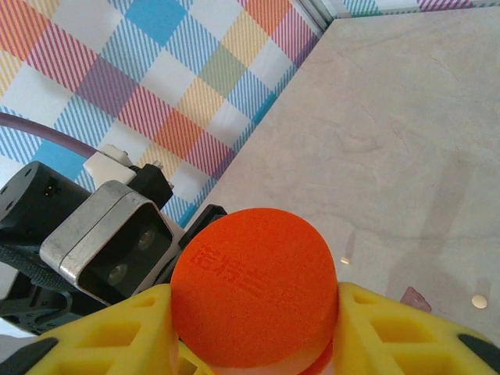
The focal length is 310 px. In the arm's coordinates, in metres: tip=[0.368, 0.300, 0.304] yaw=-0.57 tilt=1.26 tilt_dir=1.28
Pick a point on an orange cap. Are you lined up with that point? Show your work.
Orange cap: at (255, 293)
Going straight down, the gripper lands at: (251, 304)
Offset right in the picture ~ 0.009 m
Offset up in the picture ~ -0.001 m
Picture right, in the arm's axes = (cos(yaw), sin(yaw)) = (cos(-0.57), sin(-0.57)) = (0.842, -0.540)
Picture up, in the arm's axes = (-sin(yaw), cos(yaw)) = (0.540, 0.842)
Move = offset right * picture right + offset up * picture up = 0.009 * (0.842, -0.540) + (-0.001) * (0.540, 0.842) = (0.007, -0.006) m
Target = tip + move = (0.368, 0.300) + (0.007, -0.006) = (0.375, 0.294) m
Length of the move = sqrt(0.007**2 + (-0.006)**2) = 0.009 m
Lined up (within 0.02 m)? 0.009 < 0.02, so yes
